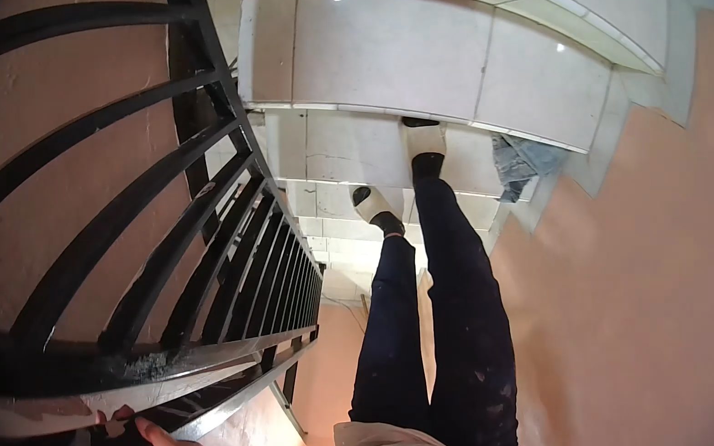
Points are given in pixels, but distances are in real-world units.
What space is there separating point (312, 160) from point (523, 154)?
645mm

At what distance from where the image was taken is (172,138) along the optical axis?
33.4 cm

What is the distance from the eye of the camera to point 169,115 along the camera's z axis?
0.314 metres

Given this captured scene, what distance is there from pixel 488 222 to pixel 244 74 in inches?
43.98

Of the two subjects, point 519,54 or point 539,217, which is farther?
point 539,217

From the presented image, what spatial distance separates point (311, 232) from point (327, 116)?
836mm

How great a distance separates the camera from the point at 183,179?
0.384 meters

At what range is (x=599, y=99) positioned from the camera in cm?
46.5

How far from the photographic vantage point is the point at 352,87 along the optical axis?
0.532 metres

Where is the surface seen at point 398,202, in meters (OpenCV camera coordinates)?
(0.169, -0.084, 1.130)

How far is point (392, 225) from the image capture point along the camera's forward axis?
3.718ft

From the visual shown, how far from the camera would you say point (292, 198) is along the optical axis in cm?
112.6

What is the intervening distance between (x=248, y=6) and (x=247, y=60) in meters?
0.124

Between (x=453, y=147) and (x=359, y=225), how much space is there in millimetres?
735

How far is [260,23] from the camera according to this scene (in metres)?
0.440

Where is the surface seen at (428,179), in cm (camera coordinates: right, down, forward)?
(17.5, -10.5, 66.7)

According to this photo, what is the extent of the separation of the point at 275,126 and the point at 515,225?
36.75 inches

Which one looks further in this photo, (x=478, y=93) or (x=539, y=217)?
(x=539, y=217)

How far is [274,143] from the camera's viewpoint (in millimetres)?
798

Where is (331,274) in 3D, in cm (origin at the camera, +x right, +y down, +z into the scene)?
(-25.2, 50.5, 274.1)
